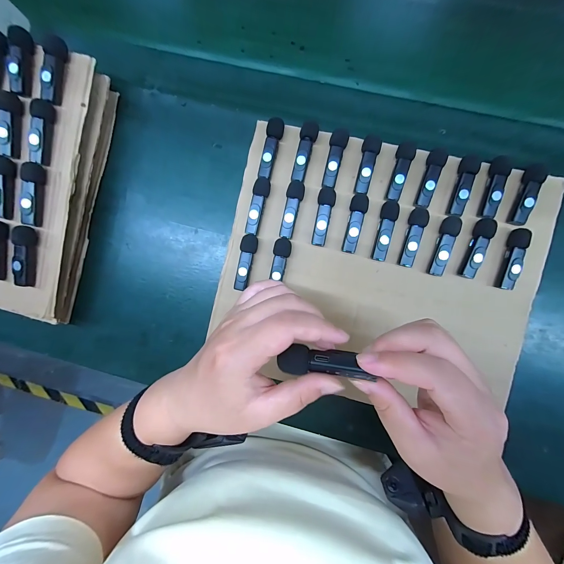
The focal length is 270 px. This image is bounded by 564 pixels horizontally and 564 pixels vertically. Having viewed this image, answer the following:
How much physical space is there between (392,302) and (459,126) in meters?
0.22

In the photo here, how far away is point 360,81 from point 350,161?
10.4 centimetres

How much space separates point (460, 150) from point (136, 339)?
0.44 m

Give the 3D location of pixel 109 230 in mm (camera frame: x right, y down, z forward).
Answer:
(-218, -66, 335)

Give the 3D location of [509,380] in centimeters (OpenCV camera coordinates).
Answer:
(25.3, 11.0, 29.5)

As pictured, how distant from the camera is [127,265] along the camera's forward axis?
33.5 cm

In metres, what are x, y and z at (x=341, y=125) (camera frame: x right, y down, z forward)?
(0.067, -0.176, 0.298)

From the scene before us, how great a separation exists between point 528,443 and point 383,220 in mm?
309

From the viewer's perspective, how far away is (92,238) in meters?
0.34

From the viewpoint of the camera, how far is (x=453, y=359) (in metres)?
0.16

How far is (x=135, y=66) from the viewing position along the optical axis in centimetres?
32.2

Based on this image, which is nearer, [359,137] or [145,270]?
[359,137]

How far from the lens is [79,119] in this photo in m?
0.29

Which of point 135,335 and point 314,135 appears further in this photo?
point 135,335

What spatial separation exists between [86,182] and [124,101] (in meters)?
0.11

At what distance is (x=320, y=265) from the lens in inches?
12.35

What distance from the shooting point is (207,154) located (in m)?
0.33

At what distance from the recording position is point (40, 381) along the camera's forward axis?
109.2cm

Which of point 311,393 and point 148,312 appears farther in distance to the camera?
point 148,312

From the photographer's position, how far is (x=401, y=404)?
6.70 inches

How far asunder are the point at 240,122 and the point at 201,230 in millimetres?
137
